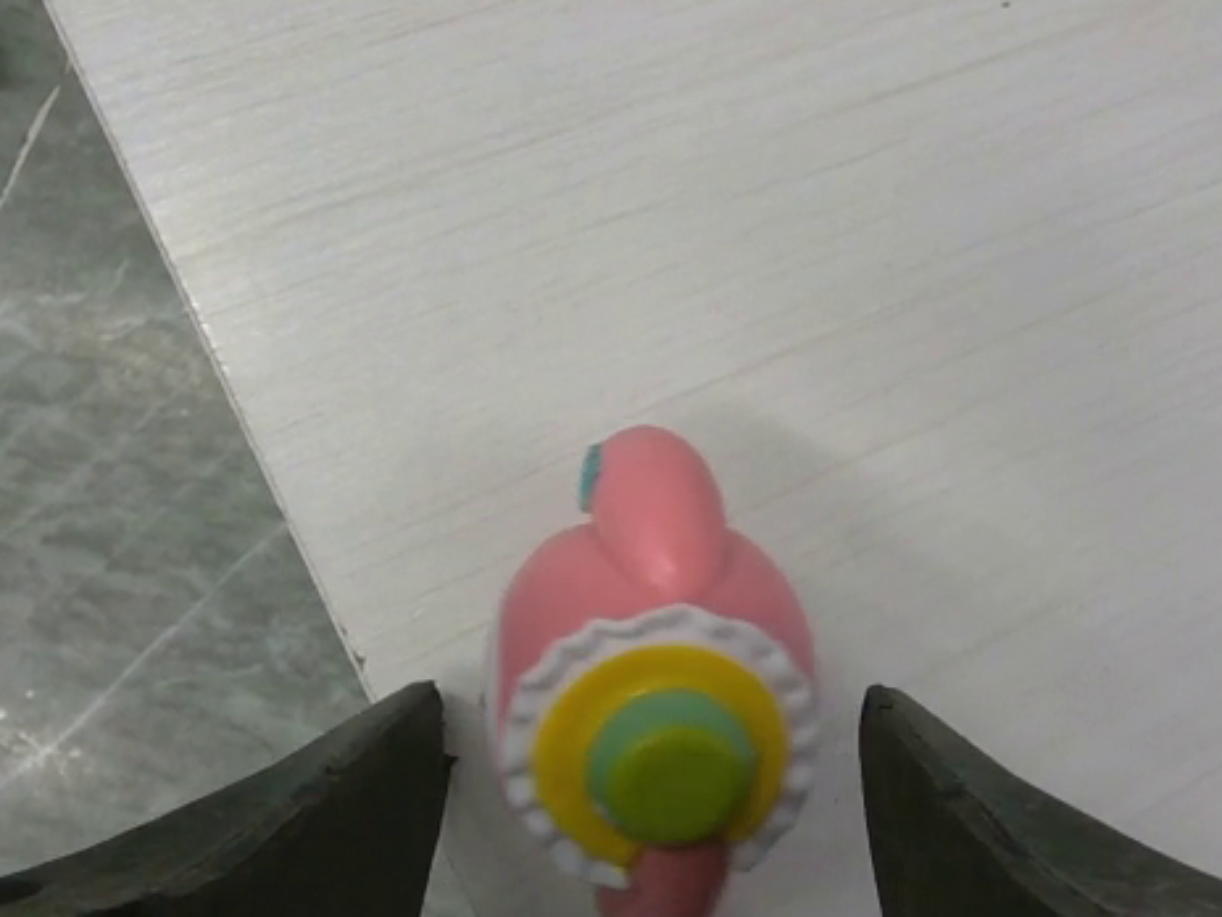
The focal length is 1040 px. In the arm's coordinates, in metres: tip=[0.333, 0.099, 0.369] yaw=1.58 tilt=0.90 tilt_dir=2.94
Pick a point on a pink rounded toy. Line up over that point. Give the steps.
Pink rounded toy: pixel (651, 718)
Spot straight below the gripper: (649, 710)
Error right in the image ≈ -0.010 m
Error up in the image ≈ 0.004 m
Image right, in the arm's axes = (cos(yaw), sin(yaw)) = (cos(1.58), sin(1.58)) = (-0.009, 1.000)
Image up, in the arm's axes = (-sin(yaw), cos(yaw)) = (-1.000, -0.009)
Move = error right × image right + error up × image up = -0.010 × (-0.009, 1.000) + 0.004 × (-1.000, -0.009) = (-0.004, -0.010) m
Target = tip + move = (0.333, 0.099) + (-0.004, -0.010) = (0.329, 0.089) m
Distance to move = √((-0.004)² + (-0.010)²) = 0.011 m
Lined up before the move (within 0.02 m)? 0.011 < 0.02, so yes
